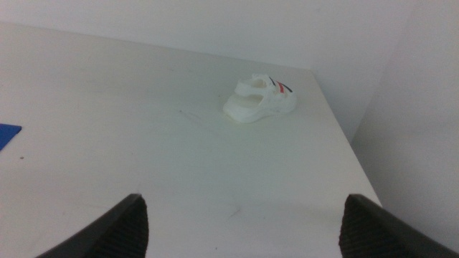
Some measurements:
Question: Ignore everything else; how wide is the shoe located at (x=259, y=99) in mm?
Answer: 66

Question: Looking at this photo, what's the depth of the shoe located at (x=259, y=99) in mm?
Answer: 480

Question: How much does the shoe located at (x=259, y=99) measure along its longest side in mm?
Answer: 111

